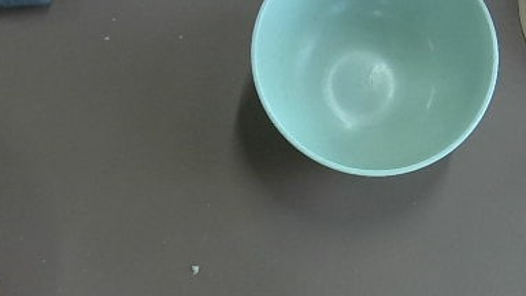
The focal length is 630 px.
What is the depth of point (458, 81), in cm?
36.5
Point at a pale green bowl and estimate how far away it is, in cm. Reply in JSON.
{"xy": [376, 54], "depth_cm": 39.0}
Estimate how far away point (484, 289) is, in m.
0.39
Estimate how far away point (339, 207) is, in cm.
39.4
